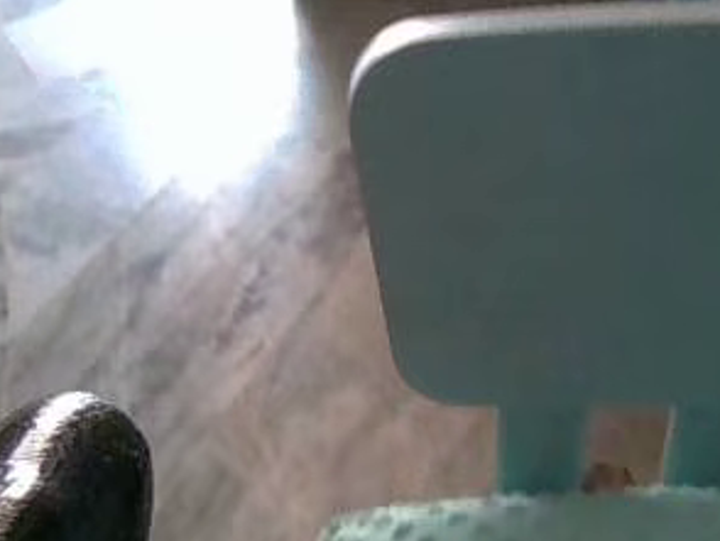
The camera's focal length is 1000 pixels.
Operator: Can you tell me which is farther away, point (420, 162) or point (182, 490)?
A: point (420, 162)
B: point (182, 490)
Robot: B: point (182, 490)
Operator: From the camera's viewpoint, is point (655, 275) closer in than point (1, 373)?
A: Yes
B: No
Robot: A: Yes
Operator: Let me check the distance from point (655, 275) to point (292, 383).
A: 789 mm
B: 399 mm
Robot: A: 789 mm
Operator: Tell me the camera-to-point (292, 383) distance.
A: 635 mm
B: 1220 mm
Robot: B: 1220 mm
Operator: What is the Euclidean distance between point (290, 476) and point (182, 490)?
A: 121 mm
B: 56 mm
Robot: A: 121 mm
